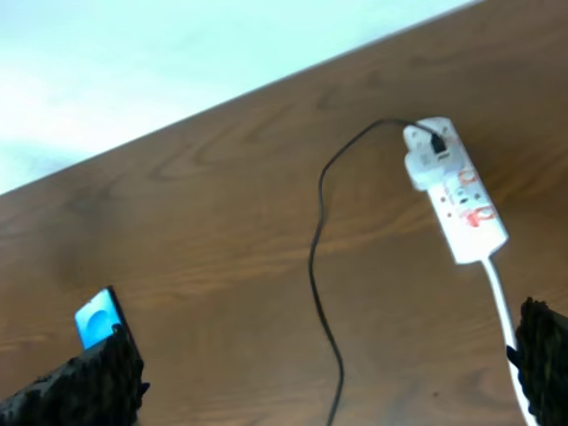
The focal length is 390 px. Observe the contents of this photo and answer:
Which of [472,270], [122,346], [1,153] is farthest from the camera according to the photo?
[1,153]

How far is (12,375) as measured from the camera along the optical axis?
2.173 feet

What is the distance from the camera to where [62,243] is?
2.444ft

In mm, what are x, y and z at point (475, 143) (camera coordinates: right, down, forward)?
(266, -96, 514)

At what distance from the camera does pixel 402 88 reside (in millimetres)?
594

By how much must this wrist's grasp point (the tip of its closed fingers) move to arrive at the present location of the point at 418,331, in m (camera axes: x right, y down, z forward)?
(0.154, 0.108, 0.353)

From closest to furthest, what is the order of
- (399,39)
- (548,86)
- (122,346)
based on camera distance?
(122,346) < (548,86) < (399,39)

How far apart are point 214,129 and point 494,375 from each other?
57.6cm

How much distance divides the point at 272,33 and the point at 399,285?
0.439 metres

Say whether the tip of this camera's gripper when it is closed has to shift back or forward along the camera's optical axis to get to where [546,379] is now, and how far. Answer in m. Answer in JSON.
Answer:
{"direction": "back", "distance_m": 0.023}

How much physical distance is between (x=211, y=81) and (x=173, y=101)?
83 millimetres

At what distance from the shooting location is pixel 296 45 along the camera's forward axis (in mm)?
644

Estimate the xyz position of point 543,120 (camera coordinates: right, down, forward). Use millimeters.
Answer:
(351, -126, 489)

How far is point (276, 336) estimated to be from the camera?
0.515 meters

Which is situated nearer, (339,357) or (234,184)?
(339,357)

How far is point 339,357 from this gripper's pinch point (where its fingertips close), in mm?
410

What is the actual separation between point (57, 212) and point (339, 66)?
0.610 m

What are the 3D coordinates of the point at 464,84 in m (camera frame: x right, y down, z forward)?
(0.272, -0.193, 0.555)

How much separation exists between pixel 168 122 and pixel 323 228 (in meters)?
0.401

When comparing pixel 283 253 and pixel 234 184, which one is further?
pixel 234 184

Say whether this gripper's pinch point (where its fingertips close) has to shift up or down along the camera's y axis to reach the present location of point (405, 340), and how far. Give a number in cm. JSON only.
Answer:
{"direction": "down", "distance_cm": 11.8}

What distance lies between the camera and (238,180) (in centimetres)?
64.5

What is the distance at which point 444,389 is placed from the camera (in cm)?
41.5

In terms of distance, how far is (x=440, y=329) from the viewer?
1.443ft

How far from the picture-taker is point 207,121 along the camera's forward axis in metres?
0.730

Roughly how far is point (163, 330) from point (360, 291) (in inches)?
11.83

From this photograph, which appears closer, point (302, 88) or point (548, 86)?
point (548, 86)
